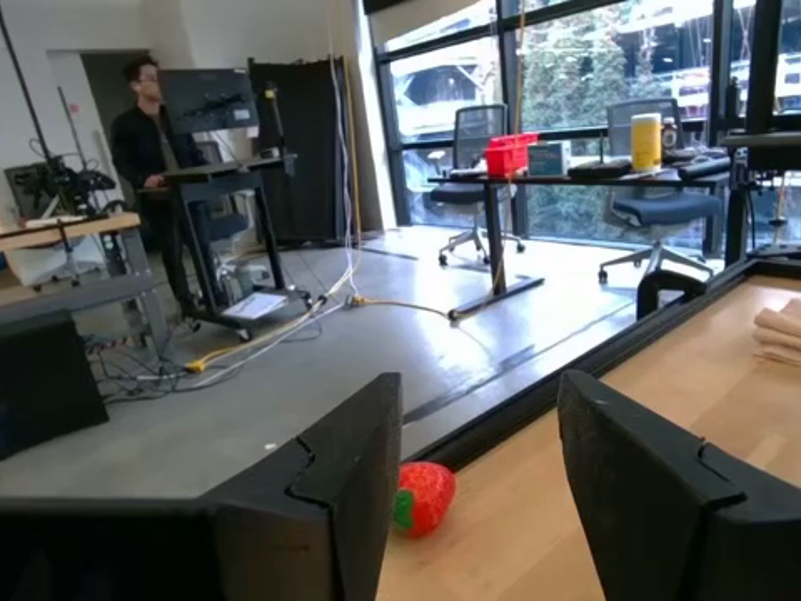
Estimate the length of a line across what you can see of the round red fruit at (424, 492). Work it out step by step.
Real span ≈ 4.6 cm
Opposite edges: (415, 537), (431, 462)
Apparent span = √((431 - 415)² + (537 - 462)²) = 77 px
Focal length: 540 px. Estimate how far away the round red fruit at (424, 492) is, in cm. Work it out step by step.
Depth = focal length · real span / apparent span = 540 · 4.6 / 77 = 32.3 cm
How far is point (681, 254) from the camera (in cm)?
334.1
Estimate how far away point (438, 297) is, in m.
3.396
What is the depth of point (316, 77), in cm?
466.8
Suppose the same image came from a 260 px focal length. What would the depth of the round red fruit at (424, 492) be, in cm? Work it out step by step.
Depth = focal length · real span / apparent span = 260 · 4.6 / 77 = 15.5 cm
